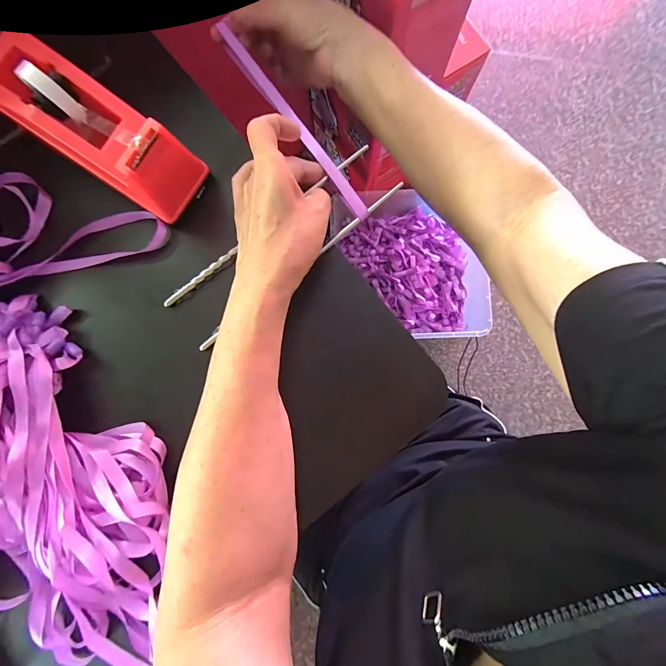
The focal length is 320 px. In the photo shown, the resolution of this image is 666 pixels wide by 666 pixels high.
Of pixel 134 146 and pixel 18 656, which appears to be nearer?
pixel 134 146

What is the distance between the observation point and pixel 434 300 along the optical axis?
66.9 cm

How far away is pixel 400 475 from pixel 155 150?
1.364 feet

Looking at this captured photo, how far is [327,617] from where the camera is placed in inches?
10.84

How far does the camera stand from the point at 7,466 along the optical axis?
0.787 feet

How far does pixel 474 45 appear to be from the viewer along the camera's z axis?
1.607 feet

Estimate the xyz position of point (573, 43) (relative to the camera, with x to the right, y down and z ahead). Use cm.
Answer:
(86.9, -104.9, 117.3)

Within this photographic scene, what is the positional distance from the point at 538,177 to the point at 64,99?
13.96 inches

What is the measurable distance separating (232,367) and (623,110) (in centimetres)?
158.7

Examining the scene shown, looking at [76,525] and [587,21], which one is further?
[587,21]

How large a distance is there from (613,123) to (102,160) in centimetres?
154.0

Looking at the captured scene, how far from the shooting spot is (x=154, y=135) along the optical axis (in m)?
0.227

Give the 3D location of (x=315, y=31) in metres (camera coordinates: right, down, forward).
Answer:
(-0.016, -0.268, 0.289)

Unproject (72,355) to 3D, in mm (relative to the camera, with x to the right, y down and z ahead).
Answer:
(-218, 19, 272)

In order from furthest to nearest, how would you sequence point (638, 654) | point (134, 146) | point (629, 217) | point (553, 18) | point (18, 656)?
point (553, 18), point (629, 217), point (18, 656), point (134, 146), point (638, 654)

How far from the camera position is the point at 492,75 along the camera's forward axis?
114.9 cm

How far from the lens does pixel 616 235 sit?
107.9 cm

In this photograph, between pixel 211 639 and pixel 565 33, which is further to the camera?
pixel 565 33

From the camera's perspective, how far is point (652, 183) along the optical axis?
43.00 inches

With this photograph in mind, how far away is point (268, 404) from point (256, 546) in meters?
0.091

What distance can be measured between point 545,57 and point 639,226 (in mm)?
693

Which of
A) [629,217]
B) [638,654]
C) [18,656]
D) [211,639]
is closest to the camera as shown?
[638,654]

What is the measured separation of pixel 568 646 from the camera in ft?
0.410
